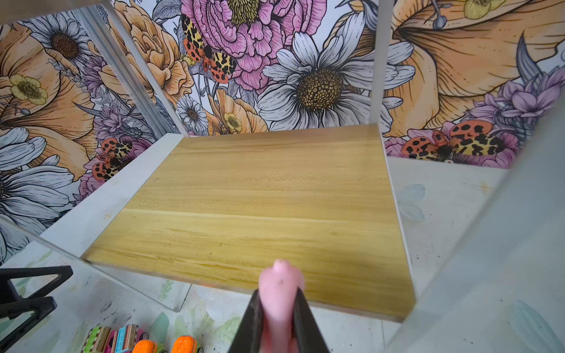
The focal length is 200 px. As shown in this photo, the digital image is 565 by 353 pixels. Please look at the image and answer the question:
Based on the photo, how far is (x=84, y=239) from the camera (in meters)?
0.459

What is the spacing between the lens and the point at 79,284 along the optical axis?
379mm

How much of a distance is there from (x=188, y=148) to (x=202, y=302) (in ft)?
0.735

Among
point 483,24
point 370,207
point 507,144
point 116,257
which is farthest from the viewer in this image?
point 507,144

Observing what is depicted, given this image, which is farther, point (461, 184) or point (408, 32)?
point (461, 184)

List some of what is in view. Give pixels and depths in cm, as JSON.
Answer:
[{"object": "pink pig", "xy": [279, 279], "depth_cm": 8.7}]

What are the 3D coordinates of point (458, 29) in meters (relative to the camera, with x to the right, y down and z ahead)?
(0.260, -0.211, 0.284)

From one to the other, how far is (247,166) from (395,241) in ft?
0.543

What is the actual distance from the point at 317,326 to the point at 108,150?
830 millimetres

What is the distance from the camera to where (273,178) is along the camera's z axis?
0.214 meters

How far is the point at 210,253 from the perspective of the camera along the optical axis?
16.9 cm

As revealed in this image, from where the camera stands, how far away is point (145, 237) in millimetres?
197

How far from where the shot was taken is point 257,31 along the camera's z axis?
404mm

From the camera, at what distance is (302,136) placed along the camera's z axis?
25.6 centimetres

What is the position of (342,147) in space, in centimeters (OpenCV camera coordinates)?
(7.4, -4.1, 22.5)

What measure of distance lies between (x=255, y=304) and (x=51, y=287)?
39.0 cm

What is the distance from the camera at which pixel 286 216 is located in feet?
0.581

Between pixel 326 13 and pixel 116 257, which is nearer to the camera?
pixel 116 257
